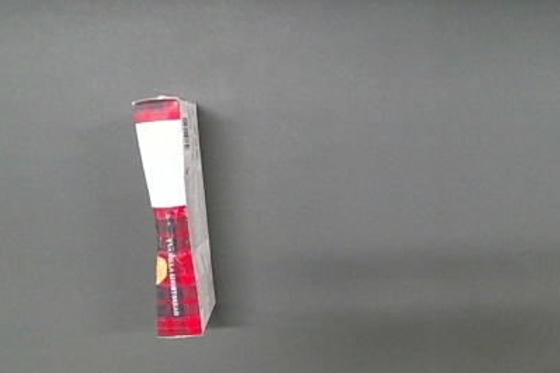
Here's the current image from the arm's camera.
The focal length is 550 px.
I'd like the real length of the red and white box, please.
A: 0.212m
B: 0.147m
A
